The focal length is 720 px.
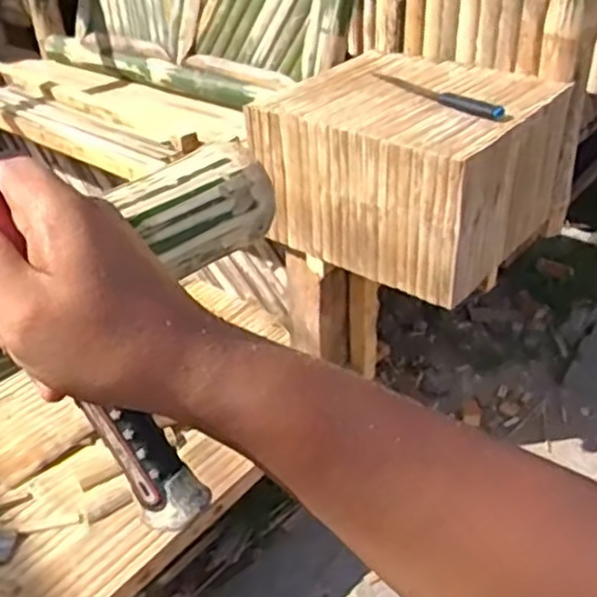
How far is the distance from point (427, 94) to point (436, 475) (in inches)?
47.49

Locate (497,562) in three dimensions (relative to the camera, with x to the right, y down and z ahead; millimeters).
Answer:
(78, 102, 292)

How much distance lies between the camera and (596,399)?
2.28 meters

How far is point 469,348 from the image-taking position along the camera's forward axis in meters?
2.25

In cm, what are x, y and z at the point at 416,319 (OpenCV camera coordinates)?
(40.7, 6.3, 250.0)

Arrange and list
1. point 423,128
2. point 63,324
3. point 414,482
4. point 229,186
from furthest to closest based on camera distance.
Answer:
point 423,128 > point 229,186 > point 414,482 > point 63,324

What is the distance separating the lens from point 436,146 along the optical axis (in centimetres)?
120.5

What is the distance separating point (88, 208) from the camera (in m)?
0.27

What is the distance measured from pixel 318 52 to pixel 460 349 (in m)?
1.03

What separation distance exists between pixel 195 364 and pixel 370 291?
4.803 feet

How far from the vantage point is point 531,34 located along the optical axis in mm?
1424

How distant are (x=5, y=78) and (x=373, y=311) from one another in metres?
1.54

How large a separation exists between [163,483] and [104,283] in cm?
10.3

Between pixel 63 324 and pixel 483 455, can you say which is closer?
pixel 63 324

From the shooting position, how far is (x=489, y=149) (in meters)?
1.22

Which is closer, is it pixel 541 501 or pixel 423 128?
pixel 541 501

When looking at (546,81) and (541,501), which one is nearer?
(541,501)

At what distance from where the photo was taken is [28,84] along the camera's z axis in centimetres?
234.5

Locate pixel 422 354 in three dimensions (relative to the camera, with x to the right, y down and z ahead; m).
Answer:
(0.419, 0.181, 2.451)

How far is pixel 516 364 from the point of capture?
2.24 metres

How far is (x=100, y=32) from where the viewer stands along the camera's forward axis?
7.759 feet

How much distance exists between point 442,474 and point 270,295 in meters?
1.72

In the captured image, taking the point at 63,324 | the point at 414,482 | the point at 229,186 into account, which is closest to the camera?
the point at 63,324
